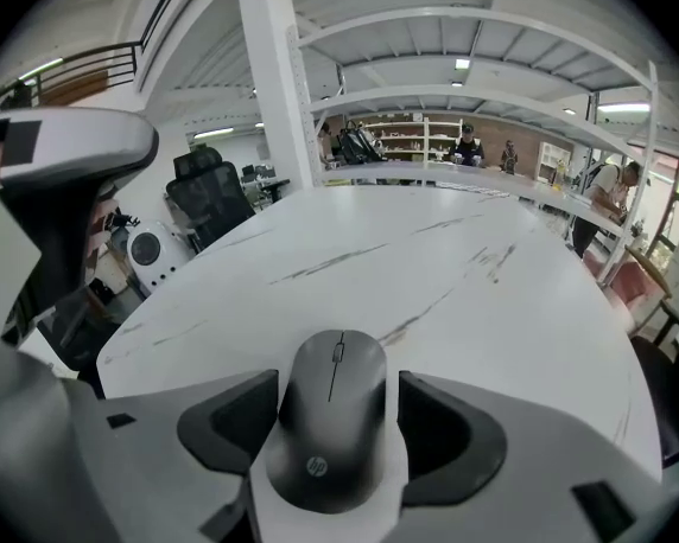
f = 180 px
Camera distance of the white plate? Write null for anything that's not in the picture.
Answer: null
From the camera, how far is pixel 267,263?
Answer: 23.1 cm
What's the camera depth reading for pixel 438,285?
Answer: 16.8 cm
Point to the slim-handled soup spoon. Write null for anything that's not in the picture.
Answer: null
